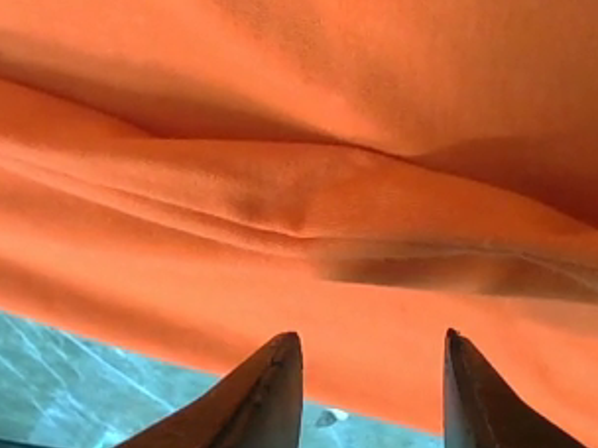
> Can you tell if point (433, 342) is closer to the camera than point (77, 160)?
A) Yes
B) No
B
> Which one's further back, point (69, 336) or point (242, 248)?
A) point (242, 248)
B) point (69, 336)
B
> Range to point (421, 189)?
A) 7.9 centimeters
B) 12.9 centimeters
B
> Of the two, point (4, 299) and point (248, 75), which is closest to the camera?
A) point (4, 299)
B) point (248, 75)
B
> Distance between point (242, 248) and point (421, 189) please
A) 2.7 centimeters
B) 1.8 centimeters
C) 4.3 centimeters
C
> Point (248, 75) to point (77, 160), how far?
A) 2.9 centimeters
B) 4.1 centimeters
B
> What's the as-the-crow-flies distance from point (4, 299) to point (433, 342)?
A) 24.6 centimeters
B) 6.4 centimeters
C) 12.5 centimeters
C
